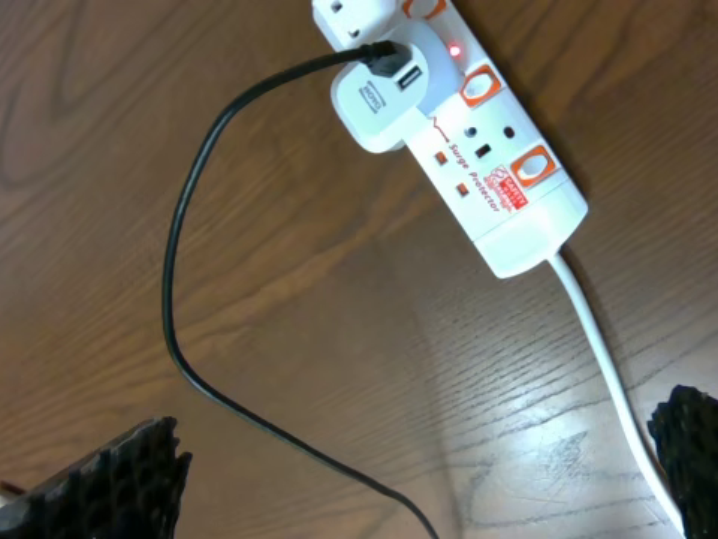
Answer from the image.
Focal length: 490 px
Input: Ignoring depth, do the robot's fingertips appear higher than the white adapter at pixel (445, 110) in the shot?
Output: No.
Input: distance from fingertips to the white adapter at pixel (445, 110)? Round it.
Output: The white adapter at pixel (445, 110) is 9 in away.
